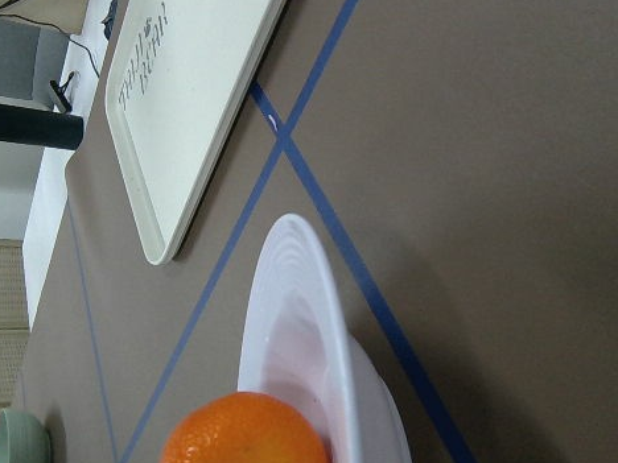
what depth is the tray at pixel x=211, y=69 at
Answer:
The tray at pixel x=211, y=69 lies at roughly 44.6 cm from the camera.
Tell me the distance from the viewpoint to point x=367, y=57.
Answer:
Along the camera's viewing axis, point x=367, y=57 is 29.8 cm out.
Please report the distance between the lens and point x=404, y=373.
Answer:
The picture puts point x=404, y=373 at a depth of 26.1 cm.
